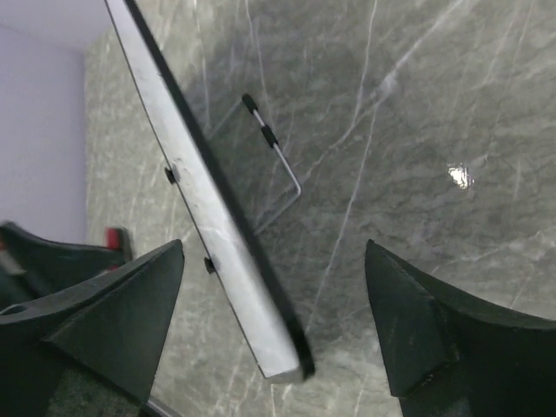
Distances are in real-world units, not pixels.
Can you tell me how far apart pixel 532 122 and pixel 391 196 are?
0.375ft

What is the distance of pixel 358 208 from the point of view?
324 mm

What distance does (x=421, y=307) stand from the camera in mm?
86

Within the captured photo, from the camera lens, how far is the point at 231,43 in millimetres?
443

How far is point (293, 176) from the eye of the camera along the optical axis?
374 millimetres

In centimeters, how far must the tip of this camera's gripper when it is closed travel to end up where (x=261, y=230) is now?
25.9

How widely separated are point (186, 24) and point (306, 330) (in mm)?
464

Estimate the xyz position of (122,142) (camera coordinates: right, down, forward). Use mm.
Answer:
(-315, -125, 655)

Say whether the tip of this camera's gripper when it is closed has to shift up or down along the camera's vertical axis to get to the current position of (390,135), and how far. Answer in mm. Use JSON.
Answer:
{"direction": "up", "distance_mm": 82}

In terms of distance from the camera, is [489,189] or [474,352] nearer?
[474,352]

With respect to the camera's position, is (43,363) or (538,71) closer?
(43,363)

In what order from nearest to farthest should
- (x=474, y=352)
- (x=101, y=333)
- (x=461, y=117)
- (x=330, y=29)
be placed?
(x=474, y=352) → (x=101, y=333) → (x=461, y=117) → (x=330, y=29)

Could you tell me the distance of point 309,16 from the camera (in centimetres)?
36.0

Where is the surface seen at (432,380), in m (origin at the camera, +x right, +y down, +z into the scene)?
(0.035, 0.041, 0.080)

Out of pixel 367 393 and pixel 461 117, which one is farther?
pixel 367 393

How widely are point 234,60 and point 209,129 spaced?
96 mm

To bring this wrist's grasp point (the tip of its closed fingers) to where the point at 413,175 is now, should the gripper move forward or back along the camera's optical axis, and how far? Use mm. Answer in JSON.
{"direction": "forward", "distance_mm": 141}

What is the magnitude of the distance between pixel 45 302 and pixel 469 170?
274 millimetres

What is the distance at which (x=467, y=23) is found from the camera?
0.262 meters

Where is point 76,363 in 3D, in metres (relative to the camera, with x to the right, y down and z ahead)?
(-0.047, 0.035, 0.075)

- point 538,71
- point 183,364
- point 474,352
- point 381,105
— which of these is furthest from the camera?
point 183,364

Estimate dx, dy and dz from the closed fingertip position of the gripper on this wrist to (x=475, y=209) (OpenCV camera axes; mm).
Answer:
(151, -16, 109)

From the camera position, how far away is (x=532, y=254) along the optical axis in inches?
9.25

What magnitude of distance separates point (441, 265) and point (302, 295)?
15.1 centimetres

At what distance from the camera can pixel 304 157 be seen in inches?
14.41

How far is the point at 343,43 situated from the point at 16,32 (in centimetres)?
76.6

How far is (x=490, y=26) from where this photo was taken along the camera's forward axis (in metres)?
0.252
